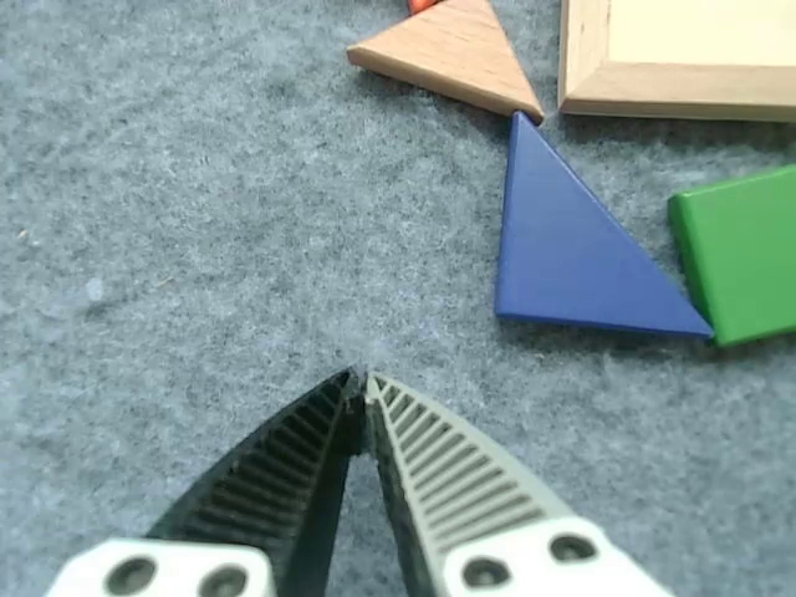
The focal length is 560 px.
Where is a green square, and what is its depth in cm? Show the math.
Location: (734, 226)
Endpoints: (730, 182), (766, 335)
Size in the image = sqrt((766 - 730)**2 + (335 - 182)**2) = 157 px
Physical size ~ 3.4 cm
Distance = focal length * physical size / size in the image = 560 * 3.4 / 157 = 12.1 cm
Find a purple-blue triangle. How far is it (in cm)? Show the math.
Location: (570, 268)
Endpoints: (509, 316), (616, 222)
Size in the image = sqrt((616 - 509)**2 + (316 - 222)**2) = 142 px
Physical size ~ 3.1 cm
Distance = focal length * physical size / size in the image = 560 * 3.1 / 142 = 12.2 cm
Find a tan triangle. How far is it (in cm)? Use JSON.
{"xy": [452, 50], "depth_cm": 12.7}
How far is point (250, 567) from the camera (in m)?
0.069
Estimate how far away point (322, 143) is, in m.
0.137
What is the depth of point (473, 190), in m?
0.135
